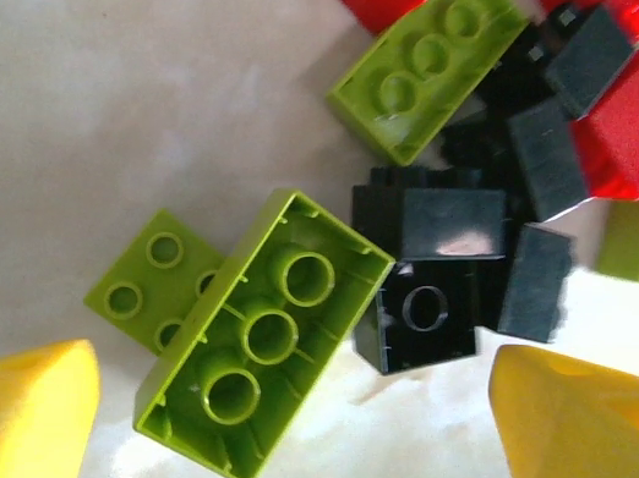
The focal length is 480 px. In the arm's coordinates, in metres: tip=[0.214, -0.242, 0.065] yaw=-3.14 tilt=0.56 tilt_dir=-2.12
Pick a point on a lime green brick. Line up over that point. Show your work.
Lime green brick: at (223, 390)
Going straight down, the gripper lands at: (266, 337)
Offset right in the picture ≈ -0.010 m
Offset up in the picture ≈ -0.013 m
Picture right, in the arm's axes = (cos(yaw), sin(yaw)) = (cos(-3.14), sin(-3.14)) = (-1.000, -0.002)
Picture up, in the arm's axes = (-sin(yaw), cos(yaw)) = (0.002, -1.000)
Move = offset right · picture right + offset up · picture up = -0.010 · (-1.000, -0.002) + (-0.013) · (0.002, -1.000) = (0.010, 0.013) m
New position = tip + move = (0.214, -0.242) + (0.010, 0.013) = (0.224, -0.229) m
Length of the move = √(0.010² + 0.013²) = 0.016 m
Lined up before the move (within 0.02 m)? 0.016 < 0.02, so yes
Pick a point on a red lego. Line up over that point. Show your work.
Red lego: at (634, 136)
Going straight down, the gripper lands at: (266, 337)
Offset right in the picture ≈ 0.110 m
Offset up in the picture ≈ 0.052 m
Picture right, in the arm's axes = (cos(yaw), sin(yaw)) = (cos(-3.14), sin(-3.14)) = (-1.000, -0.002)
Picture up, in the arm's axes = (-sin(yaw), cos(yaw)) = (0.002, -1.000)
Move = offset right · picture right + offset up · picture up = 0.110 · (-1.000, -0.002) + 0.052 · (0.002, -1.000) = (-0.110, -0.052) m
New position = tip + move = (0.214, -0.242) + (-0.110, -0.052) = (0.104, -0.294) m
Length of the move = √((-0.110)² + (-0.052)²) = 0.122 m
Lined up before the move (within 0.02 m)? 0.122 ≥ 0.02, so no
